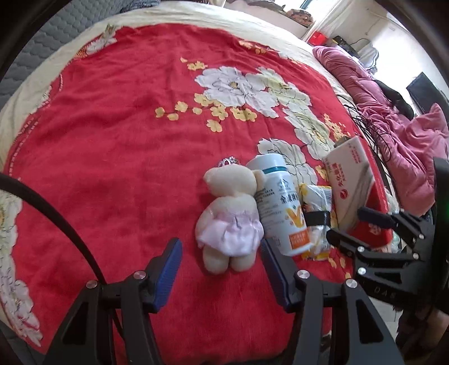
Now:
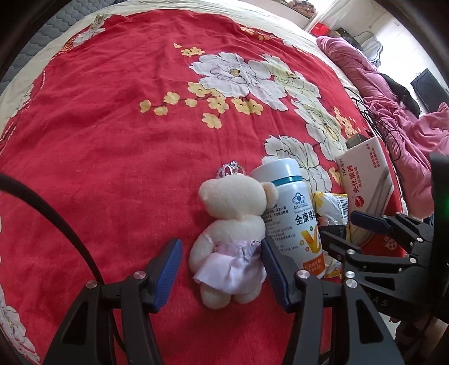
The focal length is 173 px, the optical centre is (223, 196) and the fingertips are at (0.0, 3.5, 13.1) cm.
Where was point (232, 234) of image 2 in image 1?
[228, 207]
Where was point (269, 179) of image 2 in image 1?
[259, 168]
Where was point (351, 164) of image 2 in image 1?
[335, 162]
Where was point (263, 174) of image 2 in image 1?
[255, 165]
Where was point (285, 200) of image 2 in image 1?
[272, 184]
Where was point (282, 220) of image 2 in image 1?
[270, 200]
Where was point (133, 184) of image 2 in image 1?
[153, 171]
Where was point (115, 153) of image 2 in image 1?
[137, 148]
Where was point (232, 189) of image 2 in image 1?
[229, 174]
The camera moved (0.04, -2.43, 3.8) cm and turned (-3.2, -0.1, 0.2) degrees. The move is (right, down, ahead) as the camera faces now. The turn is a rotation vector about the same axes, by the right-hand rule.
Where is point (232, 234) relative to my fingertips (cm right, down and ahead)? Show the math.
In image 1: (228, 207)
Lens distortion: small
Without the rotation = (228, 207) rotated by (3.2, 0.1, -0.2) degrees = (228, 197)
Parallax in y = 197 - 234 = -37 px
Pixels from centre = 197 - 196 = 1 px
Depth = (focal length × move down - pixels from centre × move ahead) / parallax = (173 × (-2.43) - 1 × 3.8) / (-37) = (-420.39 - 3.8) / (-37) = -424.19 / (-37) = 11.5 cm
Right of the camera = (x - centre x) × depth / focal length = (232 - 223) × 11.5 / 173 = 0.6 cm
Down from the camera = (y - centre y) × depth / focal length = (234 - 196) × 11.5 / 173 = 2.5 cm
From the fingertips = (right, down, depth) - fingertips = (0.6, 2.5, 11.5) - (0.0, 3.5, 13.1) = (0.6, -1.0, -1.6) cm
Would closing now pinch that exact spot? maybe
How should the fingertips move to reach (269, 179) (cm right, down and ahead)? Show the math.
In image 1: (259, 168)
Lens distortion: small
Without the rotation = (259, 168) rotated by (3.2, 0.1, -0.2) degrees = (260, 158)
Parallax in y = 158 - 179 = -21 px
Pixels from centre = 158 - 196 = -38 px
Depth = (focal length × move down - pixels from centre × move ahead) / parallax = (173 × (-2.43) - (-38) × 3.8) / (-21) = (-420.39 - (-144.4)) / (-21) = -275.99 / (-21) = 13.1 cm
Right of the camera = (x - centre x) × depth / focal length = (269 - 223) × 13.1 / 173 = 3.5 cm
Down from the camera = (y - centre y) × depth / focal length = (179 - 196) × 13.1 / 173 = -1.3 cm
From the fingertips = (right, down, depth) - fingertips = (3.5, -1.3, 13.1) - (0.0, 3.5, 13.1) = (3.5, -4.8, 0.0) cm
Would closing now pinch that exact spot? no
